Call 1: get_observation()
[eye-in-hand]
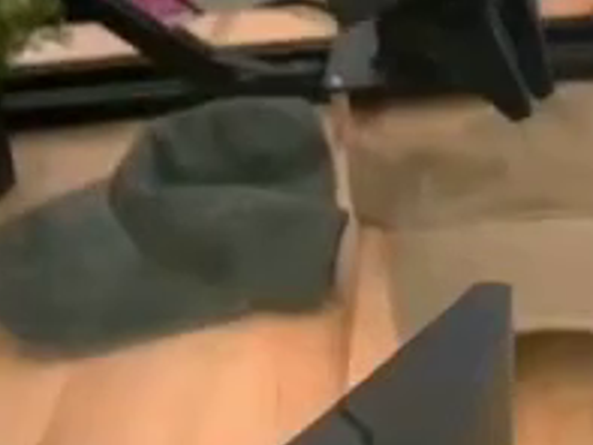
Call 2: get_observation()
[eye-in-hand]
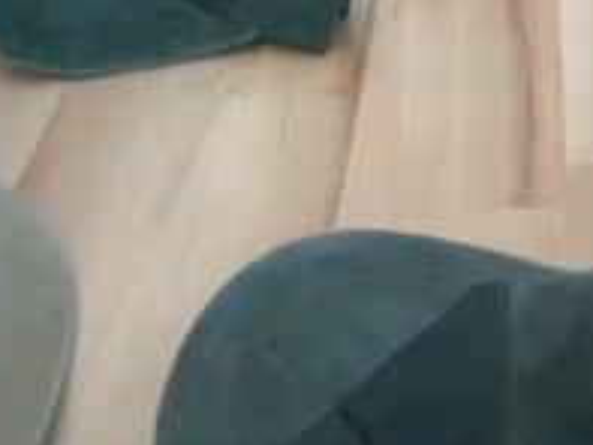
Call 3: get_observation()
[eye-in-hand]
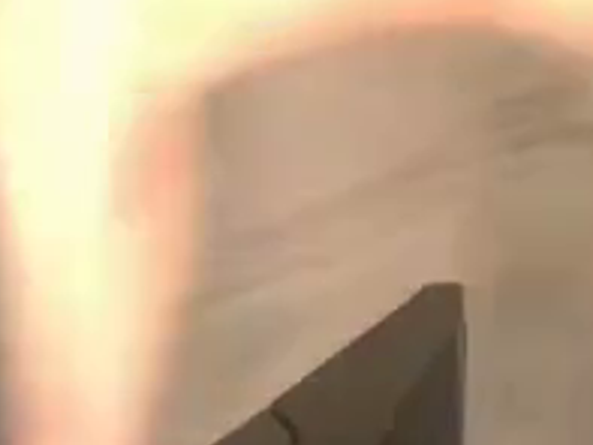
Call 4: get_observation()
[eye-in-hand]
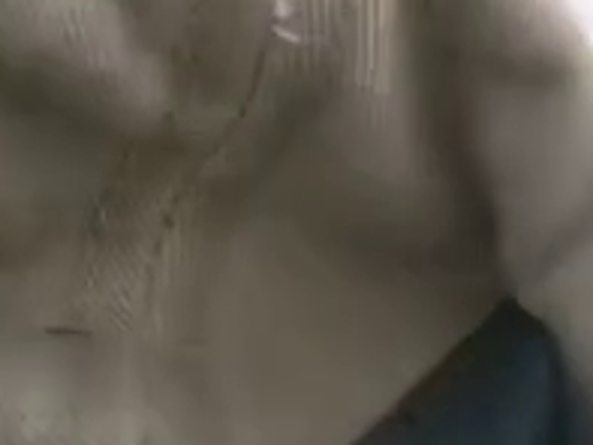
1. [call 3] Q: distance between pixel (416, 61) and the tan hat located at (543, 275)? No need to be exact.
6 cm
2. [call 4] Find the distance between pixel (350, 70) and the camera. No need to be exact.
10 cm
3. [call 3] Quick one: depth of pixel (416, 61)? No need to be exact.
23 cm
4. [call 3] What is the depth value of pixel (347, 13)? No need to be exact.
23 cm
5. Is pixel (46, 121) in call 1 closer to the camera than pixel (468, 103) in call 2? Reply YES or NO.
NO
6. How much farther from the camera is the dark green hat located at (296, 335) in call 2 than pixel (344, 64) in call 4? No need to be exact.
23 cm
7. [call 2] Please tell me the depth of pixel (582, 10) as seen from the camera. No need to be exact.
47 cm
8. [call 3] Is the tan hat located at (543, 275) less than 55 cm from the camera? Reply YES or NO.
YES
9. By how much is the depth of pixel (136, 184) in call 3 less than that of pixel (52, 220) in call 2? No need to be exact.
18 cm
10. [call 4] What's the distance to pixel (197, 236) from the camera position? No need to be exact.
11 cm
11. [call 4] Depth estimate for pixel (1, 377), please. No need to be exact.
11 cm
